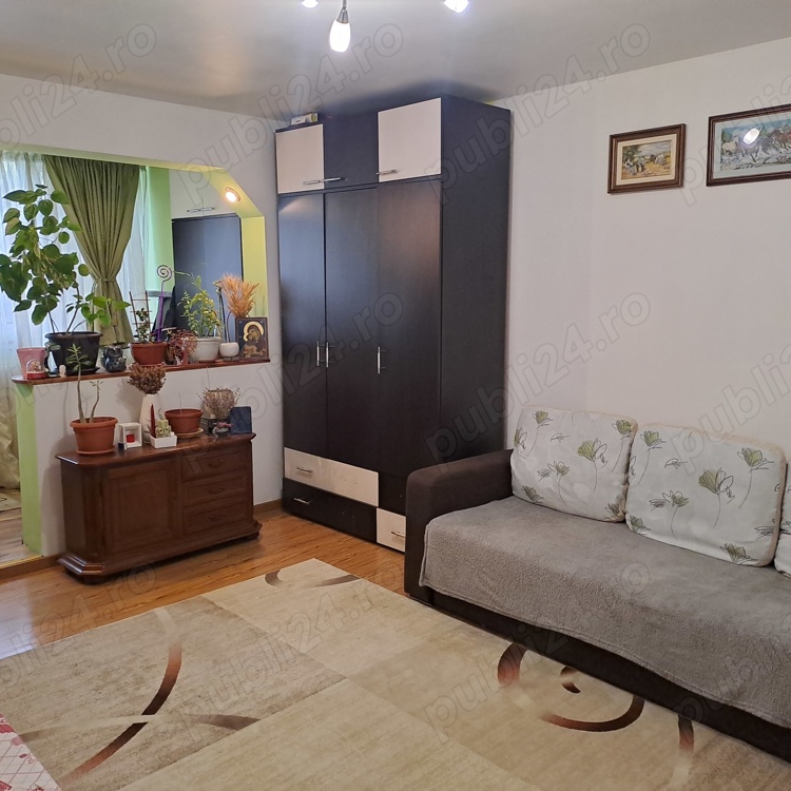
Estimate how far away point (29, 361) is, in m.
3.953
